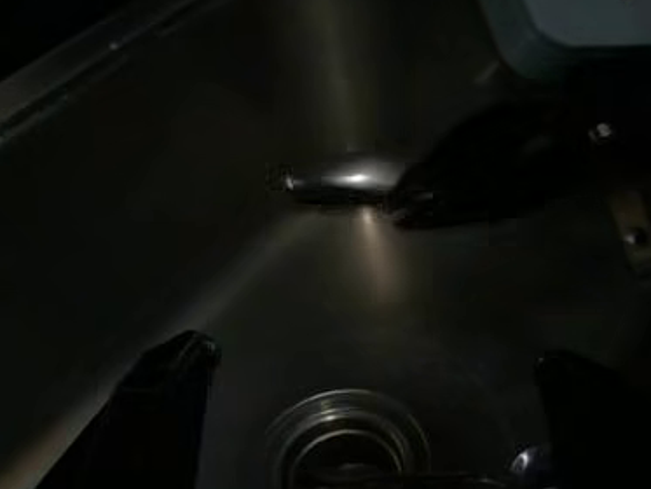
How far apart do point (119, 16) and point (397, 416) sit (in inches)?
11.77

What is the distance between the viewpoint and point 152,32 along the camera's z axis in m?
0.431

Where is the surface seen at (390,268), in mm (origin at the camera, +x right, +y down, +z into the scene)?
(47, 18, 523)

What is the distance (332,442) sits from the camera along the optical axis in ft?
1.449

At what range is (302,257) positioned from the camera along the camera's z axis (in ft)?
1.744

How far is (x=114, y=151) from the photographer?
422 mm

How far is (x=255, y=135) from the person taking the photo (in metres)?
0.500

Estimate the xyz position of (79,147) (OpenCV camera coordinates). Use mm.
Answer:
(-140, -55, 405)

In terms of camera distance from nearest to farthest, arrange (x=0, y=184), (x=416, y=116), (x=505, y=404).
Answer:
(x=0, y=184) < (x=505, y=404) < (x=416, y=116)

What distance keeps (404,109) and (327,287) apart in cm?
14.2

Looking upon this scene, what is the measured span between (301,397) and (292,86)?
0.216 m

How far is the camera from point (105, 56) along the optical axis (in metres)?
0.414

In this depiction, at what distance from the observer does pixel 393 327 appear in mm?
492

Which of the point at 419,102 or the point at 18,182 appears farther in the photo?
the point at 419,102

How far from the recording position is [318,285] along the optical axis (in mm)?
518

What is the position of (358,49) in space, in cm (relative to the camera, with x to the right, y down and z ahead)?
(2.3, -13.7, 50.2)

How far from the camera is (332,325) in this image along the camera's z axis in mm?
496

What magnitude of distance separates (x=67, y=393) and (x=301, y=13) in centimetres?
29.4

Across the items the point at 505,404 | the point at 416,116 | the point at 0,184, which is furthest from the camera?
the point at 416,116

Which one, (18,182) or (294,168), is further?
(294,168)

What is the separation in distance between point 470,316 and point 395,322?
52 mm

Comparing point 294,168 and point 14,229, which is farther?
point 294,168
